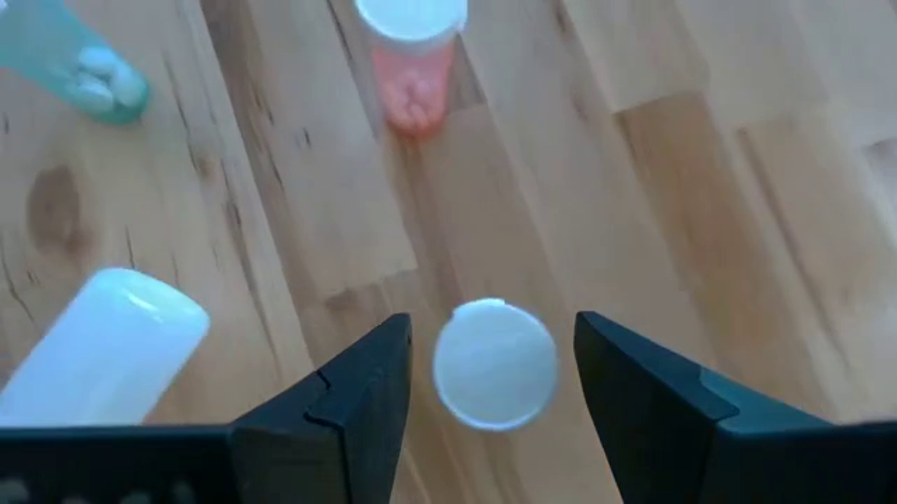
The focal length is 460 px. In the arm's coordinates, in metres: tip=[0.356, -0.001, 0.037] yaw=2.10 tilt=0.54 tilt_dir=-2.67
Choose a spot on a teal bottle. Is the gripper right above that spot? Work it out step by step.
Teal bottle: at (63, 56)
Spot straight below the gripper: (502, 331)
Error right in the picture ~ -0.122 m
Error up in the picture ~ 0.076 m
Picture right, in the arm's axes = (cos(yaw), sin(yaw)) = (cos(2.10), sin(2.10)) = (-0.505, 0.863)
Picture up, in the arm's axes = (-sin(yaw), cos(yaw)) = (-0.863, -0.505)
Move = error right * picture right + error up * picture up = -0.122 * (-0.505, 0.863) + 0.076 * (-0.863, -0.505) = (-0.004, -0.144) m
New position = tip + move = (0.356, -0.001) + (-0.004, -0.144) = (0.352, -0.145) m
Length of the move = sqrt((-0.004)**2 + (-0.144)**2) = 0.144 m
Lined up (within 0.02 m)? 0.144 >= 0.02, so no
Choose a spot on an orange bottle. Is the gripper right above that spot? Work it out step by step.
Orange bottle: at (411, 56)
Spot straight below the gripper: (502, 331)
Error right in the picture ~ -0.023 m
Error up in the picture ~ 0.067 m
Picture right, in the arm's axes = (cos(yaw), sin(yaw)) = (cos(2.10), sin(2.10)) = (-0.505, 0.863)
Picture up, in the arm's axes = (-sin(yaw), cos(yaw)) = (-0.863, -0.505)
Move = error right * picture right + error up * picture up = -0.023 * (-0.505, 0.863) + 0.067 * (-0.863, -0.505) = (-0.046, -0.054) m
New position = tip + move = (0.356, -0.001) + (-0.046, -0.054) = (0.310, -0.055) m
Length of the move = sqrt((-0.046)**2 + (-0.054)**2) = 0.071 m
Lined up (within 0.02 m)? 0.071 >= 0.02, so no
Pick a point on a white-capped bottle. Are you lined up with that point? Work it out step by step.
White-capped bottle: at (494, 360)
Spot straight below the gripper: (502, 331)
Error right in the picture ~ -0.004 m
Error up in the picture ~ -0.006 m
Picture right, in the arm's axes = (cos(yaw), sin(yaw)) = (cos(2.10), sin(2.10)) = (-0.505, 0.863)
Picture up, in the arm's axes = (-sin(yaw), cos(yaw)) = (-0.863, -0.505)
Move = error right * picture right + error up * picture up = -0.004 * (-0.505, 0.863) + (-0.006) * (-0.863, -0.505) = (0.007, 0.000) m
New position = tip + move = (0.356, -0.001) + (0.007, 0.000) = (0.363, -0.001) m
Length of the move = sqrt(0.007**2 + 0.000**2) = 0.007 m
Lined up (within 0.02 m)? 0.007 < 0.02, so yes
